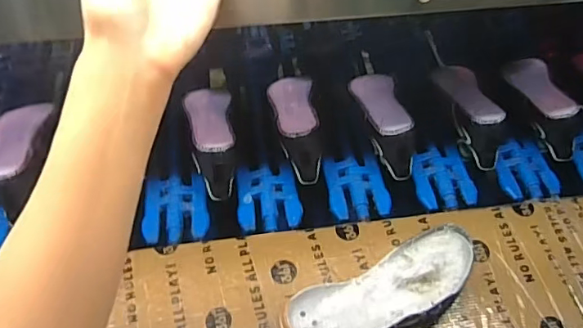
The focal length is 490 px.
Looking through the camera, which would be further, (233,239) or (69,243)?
(233,239)

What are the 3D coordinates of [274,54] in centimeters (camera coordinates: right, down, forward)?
(-3.1, -20.7, 95.3)

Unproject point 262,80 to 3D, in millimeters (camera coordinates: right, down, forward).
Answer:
(-50, -149, 902)

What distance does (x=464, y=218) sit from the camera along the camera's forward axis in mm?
675

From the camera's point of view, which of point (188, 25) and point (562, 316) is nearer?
point (188, 25)

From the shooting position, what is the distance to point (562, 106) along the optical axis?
734 millimetres

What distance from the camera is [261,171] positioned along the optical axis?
78.0cm

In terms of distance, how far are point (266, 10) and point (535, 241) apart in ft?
1.795

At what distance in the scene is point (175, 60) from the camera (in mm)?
329

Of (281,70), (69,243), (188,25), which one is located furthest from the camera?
(281,70)

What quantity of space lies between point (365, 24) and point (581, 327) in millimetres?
712

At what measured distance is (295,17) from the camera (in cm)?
89.9

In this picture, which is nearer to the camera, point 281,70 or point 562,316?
point 562,316

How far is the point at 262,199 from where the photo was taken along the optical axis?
2.454 feet

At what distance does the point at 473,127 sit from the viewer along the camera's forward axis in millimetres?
736

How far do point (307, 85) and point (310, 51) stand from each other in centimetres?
23.4

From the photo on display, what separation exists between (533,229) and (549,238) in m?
0.023

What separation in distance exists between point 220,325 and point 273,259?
4.24 inches

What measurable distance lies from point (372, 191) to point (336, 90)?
230 mm

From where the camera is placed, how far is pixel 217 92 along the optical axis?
32.59 inches

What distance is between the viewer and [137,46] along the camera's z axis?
0.311 m

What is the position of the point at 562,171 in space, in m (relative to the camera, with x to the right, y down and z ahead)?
(0.445, 0.012, 0.781)

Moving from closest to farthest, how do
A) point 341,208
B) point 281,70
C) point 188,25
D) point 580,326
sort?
point 188,25
point 580,326
point 341,208
point 281,70
